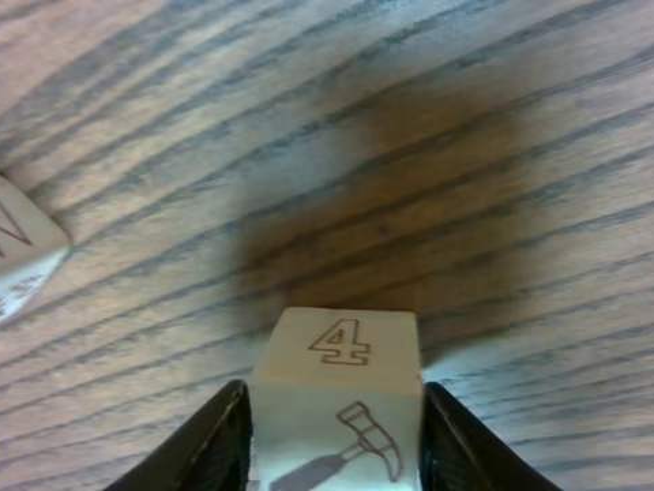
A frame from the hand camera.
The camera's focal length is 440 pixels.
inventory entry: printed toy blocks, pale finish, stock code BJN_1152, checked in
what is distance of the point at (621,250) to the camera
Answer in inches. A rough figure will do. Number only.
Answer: 4
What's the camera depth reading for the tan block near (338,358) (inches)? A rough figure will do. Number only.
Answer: 3
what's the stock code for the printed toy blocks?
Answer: the stock code is BJN_1152.
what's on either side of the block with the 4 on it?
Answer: the block with the 4 has a black gripper finger on each side of it.
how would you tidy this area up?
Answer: there isn't much to do here, since only a couple of pale printed blocks are in view. i'd gather them side by side in one spot and leave the rest of the wood-grain surface clear.
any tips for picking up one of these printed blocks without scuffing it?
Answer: squeeze it lightly and evenly on two opposite faces, and lift it straight up instead of dragging it.
